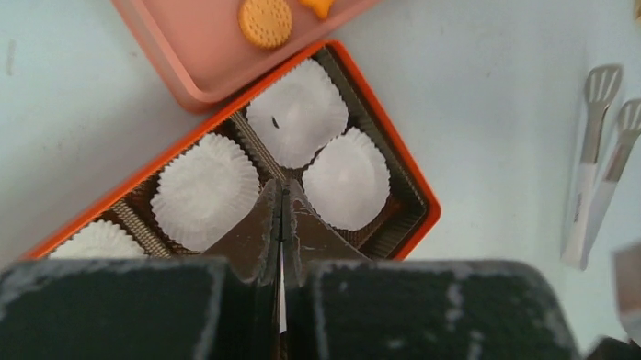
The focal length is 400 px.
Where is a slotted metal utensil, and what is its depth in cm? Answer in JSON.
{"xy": [602, 80], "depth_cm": 56.7}
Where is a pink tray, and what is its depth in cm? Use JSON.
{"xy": [177, 2], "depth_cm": 31.5}
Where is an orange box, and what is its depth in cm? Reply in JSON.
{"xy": [389, 238], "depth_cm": 37.7}
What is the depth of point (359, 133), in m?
0.380
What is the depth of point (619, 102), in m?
0.610
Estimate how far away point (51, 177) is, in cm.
29.1
